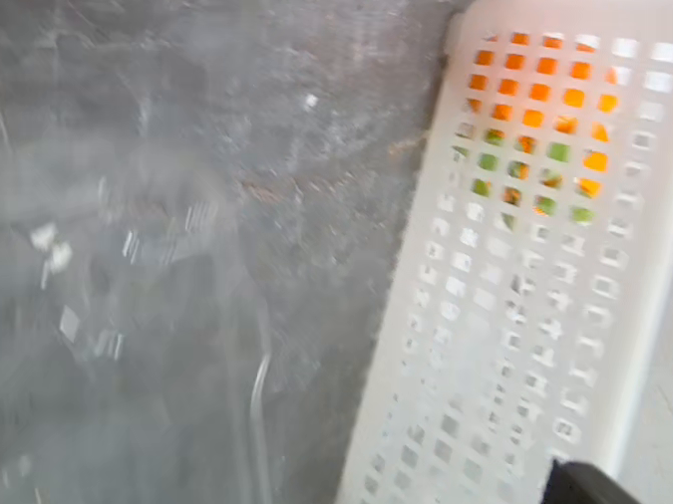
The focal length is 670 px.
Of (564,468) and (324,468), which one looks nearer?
(564,468)

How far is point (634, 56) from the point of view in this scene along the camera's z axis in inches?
10.74

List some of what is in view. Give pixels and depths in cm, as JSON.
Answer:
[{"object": "white basket", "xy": [562, 350], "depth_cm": 28.3}]

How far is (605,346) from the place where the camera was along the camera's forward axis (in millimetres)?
273

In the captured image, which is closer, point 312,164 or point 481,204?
point 312,164

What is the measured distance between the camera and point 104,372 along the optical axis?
0.167m

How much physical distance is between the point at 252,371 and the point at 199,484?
0.038 metres

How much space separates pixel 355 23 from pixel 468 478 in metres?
0.182

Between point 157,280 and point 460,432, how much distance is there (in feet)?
0.579

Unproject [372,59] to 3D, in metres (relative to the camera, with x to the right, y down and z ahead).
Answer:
(0.012, -0.070, 0.254)

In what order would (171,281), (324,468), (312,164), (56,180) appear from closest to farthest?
(56,180) → (171,281) → (312,164) → (324,468)

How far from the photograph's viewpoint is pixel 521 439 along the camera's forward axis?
293 millimetres

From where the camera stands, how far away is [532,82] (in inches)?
11.63

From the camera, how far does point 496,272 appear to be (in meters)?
0.307

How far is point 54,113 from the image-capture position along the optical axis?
0.126 m

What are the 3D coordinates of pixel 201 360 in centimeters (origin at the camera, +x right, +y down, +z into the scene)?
(-4.3, 3.0, 20.7)

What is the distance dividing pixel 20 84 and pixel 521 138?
229 mm

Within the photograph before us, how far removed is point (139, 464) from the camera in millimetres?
194
